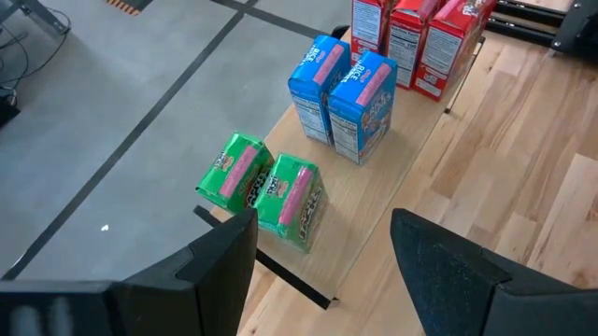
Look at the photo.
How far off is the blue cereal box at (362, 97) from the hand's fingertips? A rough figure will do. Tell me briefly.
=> Looks like 21 cm.
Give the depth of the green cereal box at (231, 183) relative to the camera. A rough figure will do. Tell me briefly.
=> Maybe 29 cm.
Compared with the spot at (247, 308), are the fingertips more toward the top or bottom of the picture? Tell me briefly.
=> The fingertips are closer to the top edge than the spot at (247, 308).
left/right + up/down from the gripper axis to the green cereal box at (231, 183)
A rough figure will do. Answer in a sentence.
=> Move the gripper 8 cm left and 5 cm down.
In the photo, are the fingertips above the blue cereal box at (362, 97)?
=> No.
